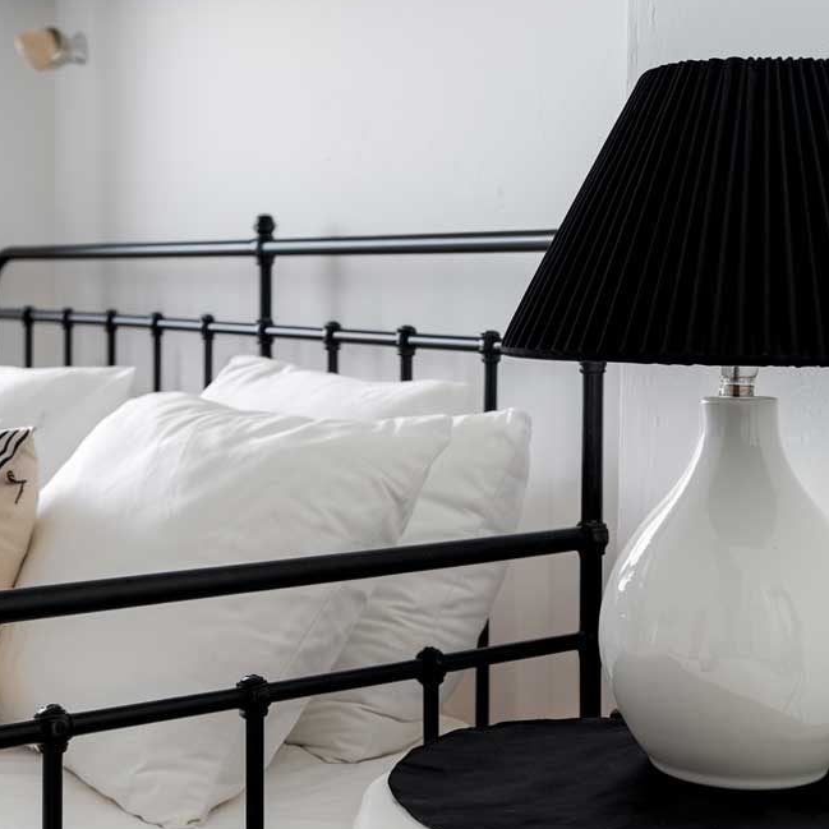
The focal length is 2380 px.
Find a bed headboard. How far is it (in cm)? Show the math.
Location: (321, 335)
Edge pixels: (5, 248), (598, 464)
Size in the image = √((598 - 5)² + (464 - 248)²) = 631 px
Physical size ≈ 92.6 cm
Depth = focal length × physical size / size in the image = 2380 × 92.6 / 631 = 349.3 cm
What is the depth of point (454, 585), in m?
2.790
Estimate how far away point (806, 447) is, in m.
2.443
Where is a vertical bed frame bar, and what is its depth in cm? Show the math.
Location: (594, 542)
Edge pixels: (592, 363), (592, 717)
Size in the image = 717 - 363 = 354 px
Physical size ≈ 40.6 cm
Depth = focal length × physical size / size in the image = 2380 × 40.6 / 354 = 273.0 cm
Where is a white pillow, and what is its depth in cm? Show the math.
Location: (199, 523)
Edge pixels: (70, 767), (342, 422)
Size in the image = √((342 - 70)² + (767 - 422)²) = 439 px
Physical size ≈ 48.3 cm
Depth = focal length × physical size / size in the image = 2380 × 48.3 / 439 = 261.9 cm
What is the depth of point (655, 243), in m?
2.176
